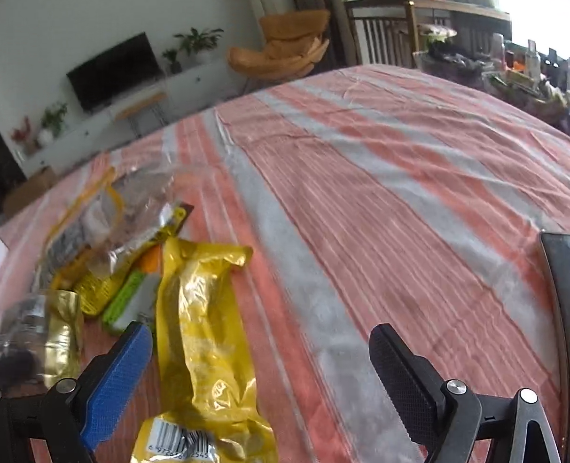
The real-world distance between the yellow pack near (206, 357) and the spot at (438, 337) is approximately 12.4 centimeters.
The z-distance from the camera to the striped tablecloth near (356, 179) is 25.1 centimeters.
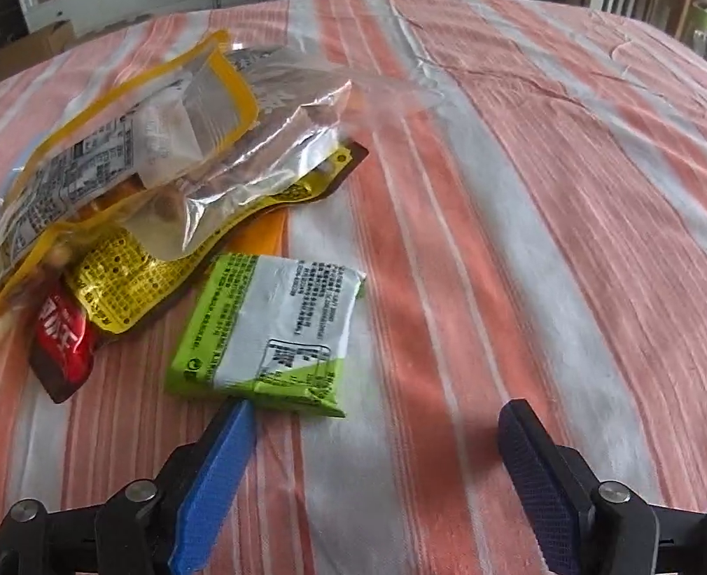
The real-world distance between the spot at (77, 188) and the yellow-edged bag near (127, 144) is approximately 2.3 centimeters.
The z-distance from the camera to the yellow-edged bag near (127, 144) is 12.7 centimeters.
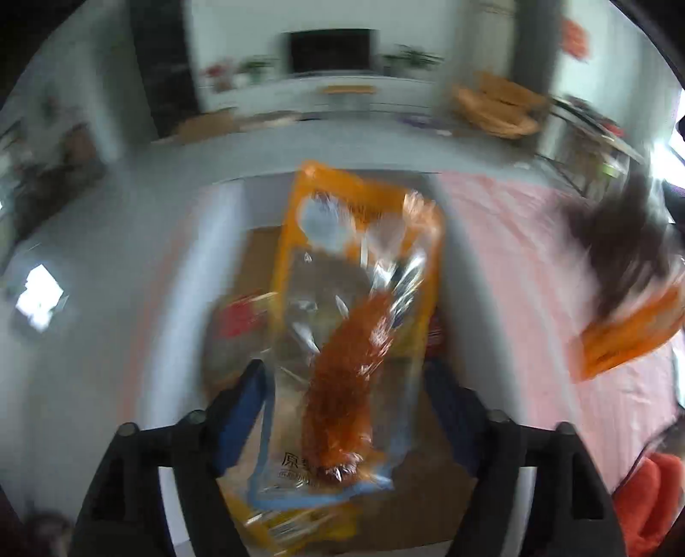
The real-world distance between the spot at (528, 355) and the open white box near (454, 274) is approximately 14.4 centimeters.
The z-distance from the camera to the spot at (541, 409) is 22.2 centimeters.
